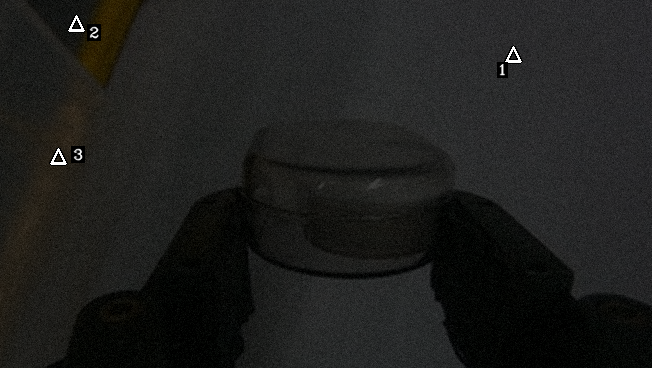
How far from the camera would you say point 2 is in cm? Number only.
23.8
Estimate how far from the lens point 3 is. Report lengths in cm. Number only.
22.9
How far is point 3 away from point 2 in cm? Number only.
6.7
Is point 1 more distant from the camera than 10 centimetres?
Yep
